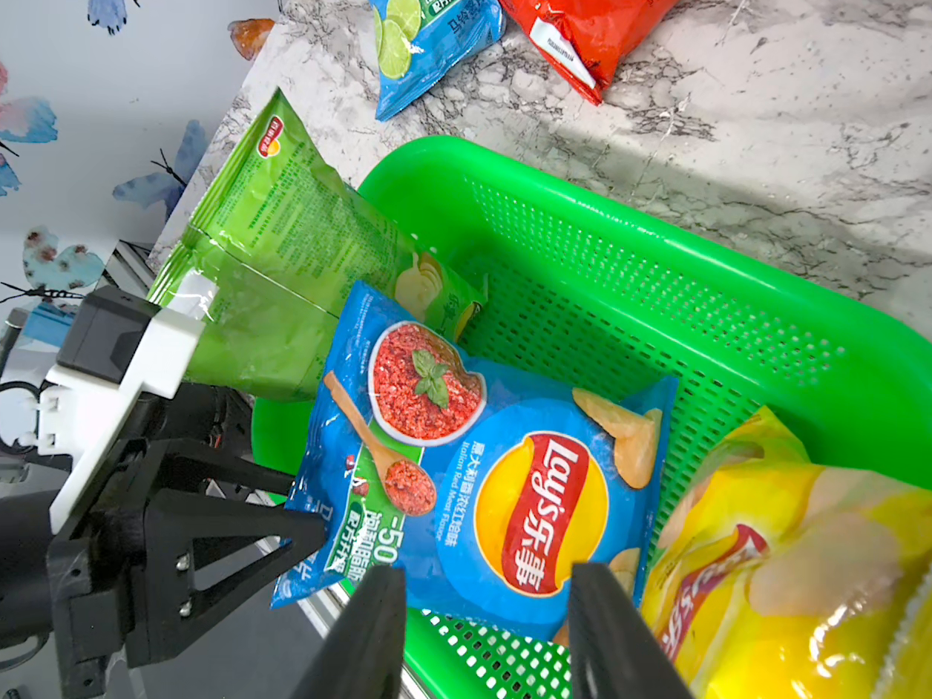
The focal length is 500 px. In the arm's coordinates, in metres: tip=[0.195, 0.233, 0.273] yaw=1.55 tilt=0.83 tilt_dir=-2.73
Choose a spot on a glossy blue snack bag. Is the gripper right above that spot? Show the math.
Glossy blue snack bag: at (501, 478)
Going straight down, the gripper lands at: (624, 516)
Gap right in the image ~ -0.052 m
Gap up in the image ~ 0.016 m
Image right, in the arm's axes = (cos(yaw), sin(yaw)) = (cos(1.55), sin(1.55)) = (0.021, 1.000)
Image up, in the arm's axes = (-sin(yaw), cos(yaw)) = (-1.000, 0.021)
Move = gap right * image right + gap up * image up = -0.052 * (0.021, 1.000) + 0.016 * (-1.000, 0.021) = (-0.017, -0.052) m
Goal = tip + move = (0.195, 0.233) + (-0.017, -0.052) = (0.178, 0.181) m
Length of the move = sqrt((-0.017)**2 + (-0.052)**2) = 0.055 m
Lined up (within 0.02 m)? 0.055 >= 0.02, so no
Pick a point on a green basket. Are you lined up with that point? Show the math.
Green basket: at (620, 303)
Going straight down, the gripper lands at: (624, 516)
Gap right in the image ~ -0.007 m
Gap up in the image ~ 0.127 m
Image right, in the arm's axes = (cos(yaw), sin(yaw)) = (cos(1.55), sin(1.55)) = (0.021, 1.000)
Image up, in the arm's axes = (-sin(yaw), cos(yaw)) = (-1.000, 0.021)
Move = gap right * image right + gap up * image up = -0.007 * (0.021, 1.000) + 0.127 * (-1.000, 0.021) = (-0.127, -0.004) m
Goal = tip + move = (0.195, 0.233) + (-0.127, -0.004) = (0.068, 0.229) m
Length of the move = sqrt((-0.127)**2 + (-0.004)**2) = 0.127 m
Lined up (within 0.02 m)? 0.127 >= 0.02, so no
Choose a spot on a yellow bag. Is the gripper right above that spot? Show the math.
Yellow bag: at (828, 605)
Going straight down, the gripper lands at: (624, 516)
Gap right in the image ~ 0.066 m
Gap up in the image ~ -0.010 m
Image right, in the arm's axes = (cos(yaw), sin(yaw)) = (cos(1.55), sin(1.55)) = (0.021, 1.000)
Image up, in the arm's axes = (-sin(yaw), cos(yaw)) = (-1.000, 0.021)
Move = gap right * image right + gap up * image up = 0.066 * (0.021, 1.000) + (-0.010) * (-1.000, 0.021) = (0.011, 0.066) m
Goal = tip + move = (0.195, 0.233) + (0.011, 0.066) = (0.206, 0.299) m
Length of the move = sqrt(0.011**2 + 0.066**2) = 0.067 m
Lined up (within 0.02 m)? 0.067 >= 0.02, so no
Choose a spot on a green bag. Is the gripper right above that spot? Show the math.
Green bag: at (284, 237)
Going straight down, the gripper lands at: (624, 516)
Gap right in the image ~ -0.161 m
Gap up in the image ~ 0.135 m
Image right, in the arm's axes = (cos(yaw), sin(yaw)) = (cos(1.55), sin(1.55)) = (0.021, 1.000)
Image up, in the arm's axes = (-sin(yaw), cos(yaw)) = (-1.000, 0.021)
Move = gap right * image right + gap up * image up = -0.161 * (0.021, 1.000) + 0.135 * (-1.000, 0.021) = (-0.138, -0.158) m
Goal = tip + move = (0.195, 0.233) + (-0.138, -0.158) = (0.057, 0.075) m
Length of the move = sqrt((-0.138)**2 + (-0.158)**2) = 0.210 m
Lined up (within 0.02 m)? 0.210 >= 0.02, so no
